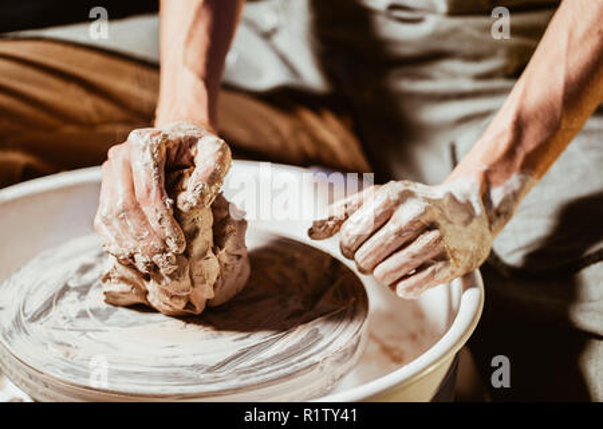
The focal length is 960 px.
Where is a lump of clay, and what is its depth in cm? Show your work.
Position in the image: (193, 266)
Edge pixels: (115, 304), (243, 219)
Size in pixels = sqrt((243 - 115)^2 + (304 - 219)^2) = 154 px
True size: about 14.5 cm
Distance = focal length * true size / size in pixels = 960 * 14.5 / 154 = 90.4 cm
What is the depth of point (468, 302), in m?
0.92
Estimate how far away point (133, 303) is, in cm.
94.3
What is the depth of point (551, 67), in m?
1.02
